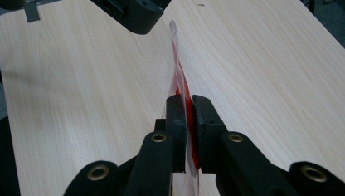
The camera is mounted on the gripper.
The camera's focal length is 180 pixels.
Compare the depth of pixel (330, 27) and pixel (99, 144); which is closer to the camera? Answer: It looks like pixel (99, 144) is nearer.
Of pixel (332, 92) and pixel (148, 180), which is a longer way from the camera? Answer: The more distant is pixel (332, 92).
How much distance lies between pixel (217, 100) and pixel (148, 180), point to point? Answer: My estimate is 26.1 cm.
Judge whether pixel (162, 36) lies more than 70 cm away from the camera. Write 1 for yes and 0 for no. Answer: 0
